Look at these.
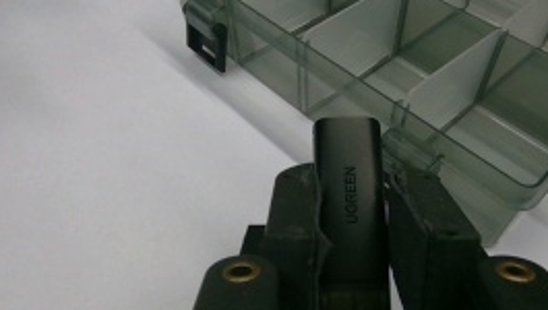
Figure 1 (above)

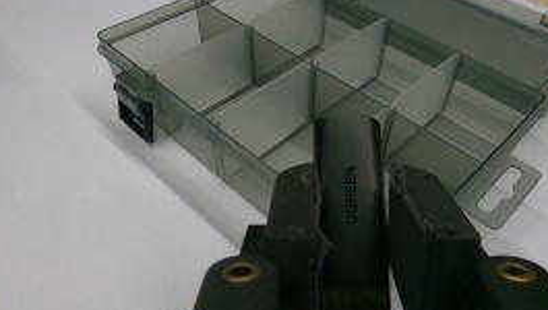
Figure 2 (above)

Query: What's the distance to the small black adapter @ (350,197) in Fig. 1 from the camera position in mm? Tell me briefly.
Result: 88 millimetres from the camera.
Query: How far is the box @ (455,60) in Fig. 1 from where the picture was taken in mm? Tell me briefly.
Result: 156 millimetres, roughly.
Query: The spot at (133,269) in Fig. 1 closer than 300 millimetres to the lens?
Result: Yep.
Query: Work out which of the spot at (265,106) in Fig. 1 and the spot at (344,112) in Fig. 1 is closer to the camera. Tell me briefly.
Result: It looks like the spot at (344,112) in Fig. 1 is nearer.
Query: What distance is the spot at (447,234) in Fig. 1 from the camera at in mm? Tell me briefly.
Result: The spot at (447,234) in Fig. 1 sits about 69 millimetres away.
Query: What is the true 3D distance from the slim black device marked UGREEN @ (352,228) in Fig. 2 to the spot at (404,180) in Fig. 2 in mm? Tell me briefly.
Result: Close to 15 millimetres.
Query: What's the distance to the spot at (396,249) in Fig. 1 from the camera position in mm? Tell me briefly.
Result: The depth is 82 millimetres.
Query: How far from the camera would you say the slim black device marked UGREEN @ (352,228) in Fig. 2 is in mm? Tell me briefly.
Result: Its depth is about 87 millimetres.
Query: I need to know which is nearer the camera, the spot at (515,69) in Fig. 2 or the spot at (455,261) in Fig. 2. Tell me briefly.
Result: The spot at (455,261) in Fig. 2 is closer.
